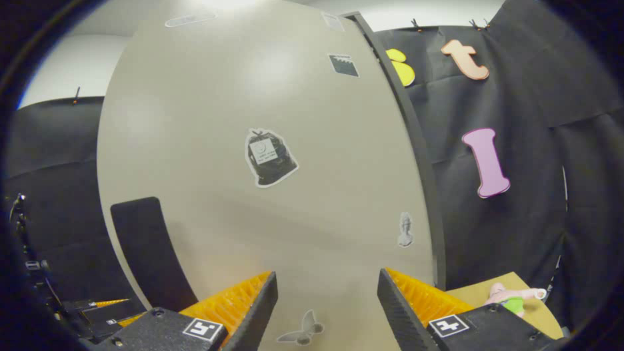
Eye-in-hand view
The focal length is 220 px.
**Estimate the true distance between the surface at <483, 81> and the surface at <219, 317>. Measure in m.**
1.115m

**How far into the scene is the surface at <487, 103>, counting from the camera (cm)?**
62.2cm

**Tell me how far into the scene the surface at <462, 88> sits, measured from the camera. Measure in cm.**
67.5cm

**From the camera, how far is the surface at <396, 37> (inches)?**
31.6in

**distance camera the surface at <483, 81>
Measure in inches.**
24.7in

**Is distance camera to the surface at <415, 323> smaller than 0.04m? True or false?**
False

